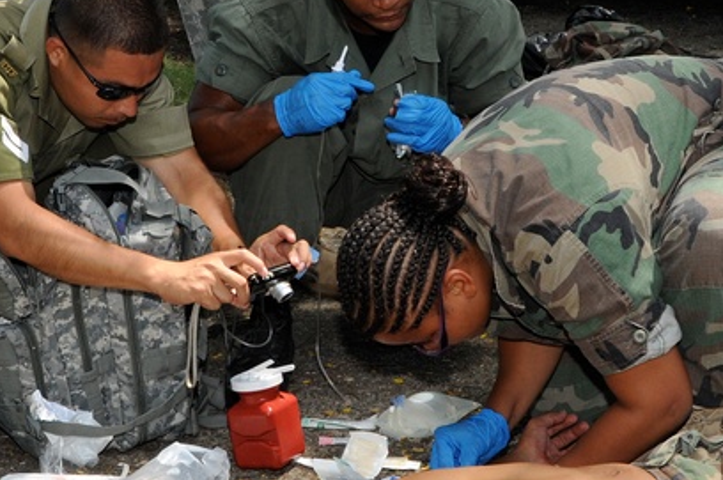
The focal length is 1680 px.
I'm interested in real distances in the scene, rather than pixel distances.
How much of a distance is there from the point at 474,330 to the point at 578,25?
2137 millimetres

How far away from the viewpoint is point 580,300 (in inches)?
119

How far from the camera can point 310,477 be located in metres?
3.58

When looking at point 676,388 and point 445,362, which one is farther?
point 445,362

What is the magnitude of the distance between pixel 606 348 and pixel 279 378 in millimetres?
781

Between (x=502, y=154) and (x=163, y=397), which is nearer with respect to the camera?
(x=502, y=154)

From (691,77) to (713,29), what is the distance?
356 centimetres

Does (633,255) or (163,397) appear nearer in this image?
(633,255)

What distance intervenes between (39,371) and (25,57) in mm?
696

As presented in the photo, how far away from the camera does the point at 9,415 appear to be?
3.63 m

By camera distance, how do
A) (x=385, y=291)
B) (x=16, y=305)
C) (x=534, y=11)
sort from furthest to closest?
(x=534, y=11) > (x=16, y=305) > (x=385, y=291)

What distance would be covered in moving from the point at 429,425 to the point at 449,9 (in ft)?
3.70

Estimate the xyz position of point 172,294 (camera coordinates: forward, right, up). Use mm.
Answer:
(3425, -387, -113)

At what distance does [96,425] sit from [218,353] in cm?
63

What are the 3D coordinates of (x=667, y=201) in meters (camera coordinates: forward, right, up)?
(3.39, 0.61, 0.08)

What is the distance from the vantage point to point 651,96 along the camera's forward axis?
11.1 ft

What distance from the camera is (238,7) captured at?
429 centimetres

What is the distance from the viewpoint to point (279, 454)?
359 cm

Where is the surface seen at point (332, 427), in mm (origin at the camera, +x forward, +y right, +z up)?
(3782, -67, -421)

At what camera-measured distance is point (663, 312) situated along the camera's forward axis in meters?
3.14

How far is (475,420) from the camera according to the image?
3.51 metres

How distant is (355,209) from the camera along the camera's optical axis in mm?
4348

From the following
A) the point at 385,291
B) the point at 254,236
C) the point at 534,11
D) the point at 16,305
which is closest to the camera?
the point at 385,291
